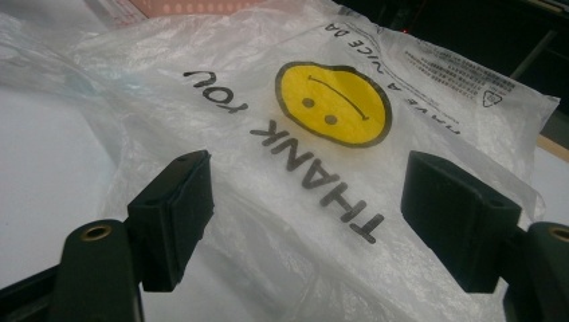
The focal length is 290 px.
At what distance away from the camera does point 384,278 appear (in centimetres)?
18.9

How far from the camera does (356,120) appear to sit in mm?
266

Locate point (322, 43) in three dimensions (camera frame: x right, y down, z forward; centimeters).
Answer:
(4.4, -13.3, 32.7)

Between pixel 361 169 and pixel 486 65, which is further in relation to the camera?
pixel 486 65

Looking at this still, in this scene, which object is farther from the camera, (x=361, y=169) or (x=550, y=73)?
(x=550, y=73)

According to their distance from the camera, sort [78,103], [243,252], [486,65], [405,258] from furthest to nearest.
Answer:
1. [486,65]
2. [78,103]
3. [405,258]
4. [243,252]

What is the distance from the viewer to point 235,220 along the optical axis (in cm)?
19.3

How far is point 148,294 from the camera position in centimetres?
15.3

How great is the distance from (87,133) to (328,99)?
7.91 inches

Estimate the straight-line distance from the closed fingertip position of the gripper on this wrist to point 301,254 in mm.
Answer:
90

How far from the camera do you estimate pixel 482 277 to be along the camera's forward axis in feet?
0.246

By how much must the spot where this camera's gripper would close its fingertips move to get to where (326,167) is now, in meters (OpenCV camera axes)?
(0.026, -0.004, 0.125)

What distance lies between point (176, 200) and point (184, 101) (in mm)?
213

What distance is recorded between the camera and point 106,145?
8.32 inches

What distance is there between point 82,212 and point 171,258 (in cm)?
13.8

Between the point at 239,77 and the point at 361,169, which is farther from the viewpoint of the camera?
the point at 239,77

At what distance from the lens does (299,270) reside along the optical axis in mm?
178

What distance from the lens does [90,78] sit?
0.848ft

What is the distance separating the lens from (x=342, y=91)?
281 millimetres

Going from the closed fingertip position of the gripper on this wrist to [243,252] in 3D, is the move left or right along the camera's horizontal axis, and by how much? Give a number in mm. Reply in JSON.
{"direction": "left", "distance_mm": 34}

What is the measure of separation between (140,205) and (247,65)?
296 mm

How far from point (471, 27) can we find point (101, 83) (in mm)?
1824

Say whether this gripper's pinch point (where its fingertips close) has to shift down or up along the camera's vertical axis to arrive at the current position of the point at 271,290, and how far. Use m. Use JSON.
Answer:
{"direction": "down", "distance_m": 0.066}

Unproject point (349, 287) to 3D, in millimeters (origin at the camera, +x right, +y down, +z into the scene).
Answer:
(41, 77, 178)

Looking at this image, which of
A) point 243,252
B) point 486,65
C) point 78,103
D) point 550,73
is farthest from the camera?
point 486,65

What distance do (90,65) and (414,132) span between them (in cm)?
30.9

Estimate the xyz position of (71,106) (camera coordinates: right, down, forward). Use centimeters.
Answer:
(-16.9, -4.4, 23.0)
